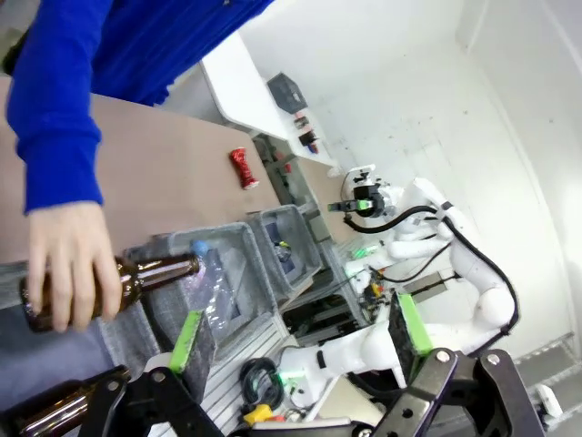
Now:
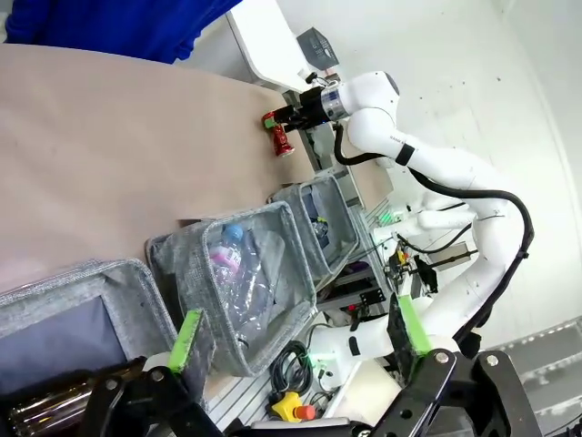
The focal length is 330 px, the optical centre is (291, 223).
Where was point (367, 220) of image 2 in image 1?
[340, 255]
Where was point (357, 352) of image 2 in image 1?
[324, 365]
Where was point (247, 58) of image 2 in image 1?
[218, 104]
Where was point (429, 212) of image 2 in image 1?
[400, 242]
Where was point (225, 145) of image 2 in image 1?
[195, 177]
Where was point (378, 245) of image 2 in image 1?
[351, 277]
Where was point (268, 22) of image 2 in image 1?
[238, 69]
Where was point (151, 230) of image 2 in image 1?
[127, 242]
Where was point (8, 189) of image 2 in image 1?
[14, 196]
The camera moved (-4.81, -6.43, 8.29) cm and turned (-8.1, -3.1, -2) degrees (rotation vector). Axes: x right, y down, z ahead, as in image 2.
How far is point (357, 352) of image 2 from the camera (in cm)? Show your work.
In image 1: (324, 365)
Lens distortion: too large to triangulate
Depth by eye ≈ 86.6 cm
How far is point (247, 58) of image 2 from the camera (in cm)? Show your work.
In image 1: (218, 104)
Lens distortion: too large to triangulate
Depth by eye ≈ 99.6 cm
